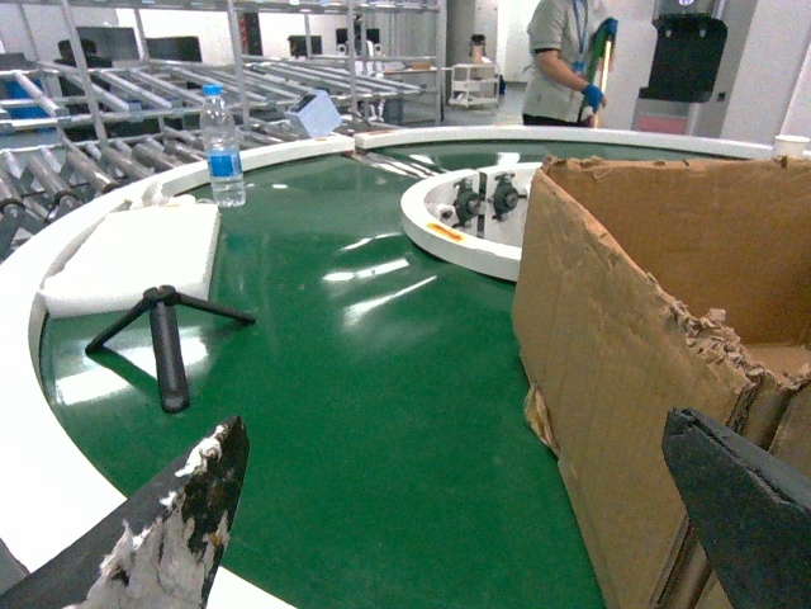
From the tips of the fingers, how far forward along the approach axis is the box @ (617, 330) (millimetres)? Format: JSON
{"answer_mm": 151}

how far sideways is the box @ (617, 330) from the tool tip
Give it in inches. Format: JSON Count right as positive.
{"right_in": 3.8}

